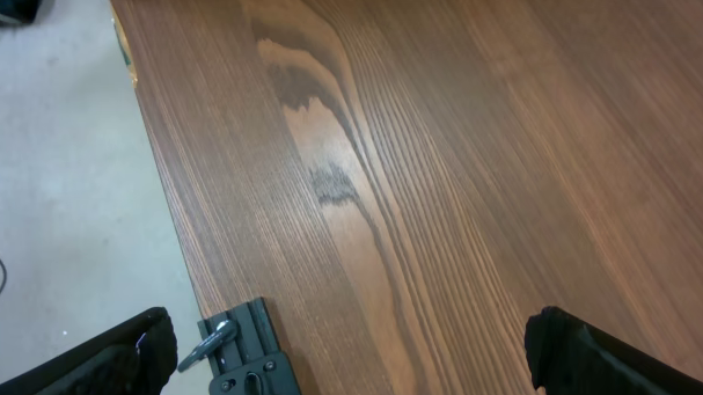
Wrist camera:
The picture puts point (247, 148) at a depth of 41.4 cm.
The distance from the camera to point (125, 248) comes out to 39.5 cm.
The distance from the camera to point (451, 228) is 40.6 cm.
Of point (211, 301) and point (537, 169), the camera is closer to point (211, 301).
The estimated distance from point (27, 184) to point (502, 20) is 60.7 cm.
The depth of point (502, 20) is 50.4 cm.
